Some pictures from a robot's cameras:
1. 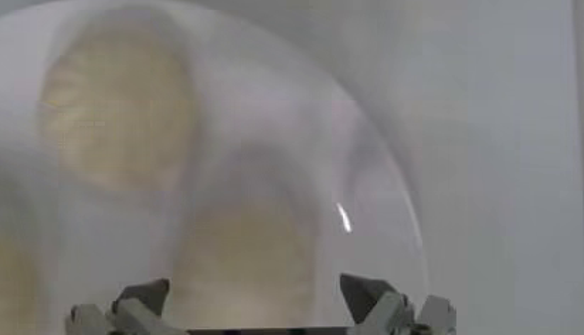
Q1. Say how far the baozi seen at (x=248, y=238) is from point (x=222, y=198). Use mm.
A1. 28

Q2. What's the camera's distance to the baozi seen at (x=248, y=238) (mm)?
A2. 267

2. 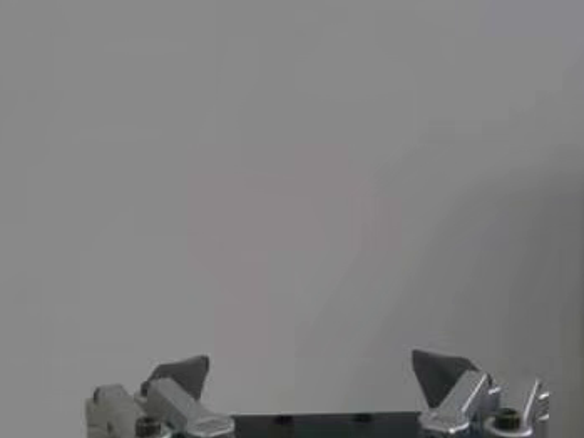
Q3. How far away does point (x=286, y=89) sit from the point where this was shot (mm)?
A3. 559

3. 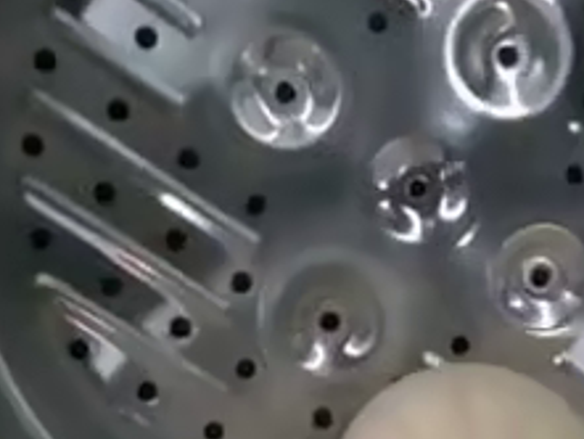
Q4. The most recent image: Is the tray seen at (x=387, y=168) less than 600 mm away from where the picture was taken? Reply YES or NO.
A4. YES

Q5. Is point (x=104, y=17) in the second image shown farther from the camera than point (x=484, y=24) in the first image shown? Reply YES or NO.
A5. YES

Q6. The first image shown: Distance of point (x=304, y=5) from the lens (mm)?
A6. 302

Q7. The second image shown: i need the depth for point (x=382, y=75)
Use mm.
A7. 585

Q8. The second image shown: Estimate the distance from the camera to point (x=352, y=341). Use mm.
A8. 547

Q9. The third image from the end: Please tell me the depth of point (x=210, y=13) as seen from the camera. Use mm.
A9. 258

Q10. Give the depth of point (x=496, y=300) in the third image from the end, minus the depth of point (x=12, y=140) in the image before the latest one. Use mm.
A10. -185

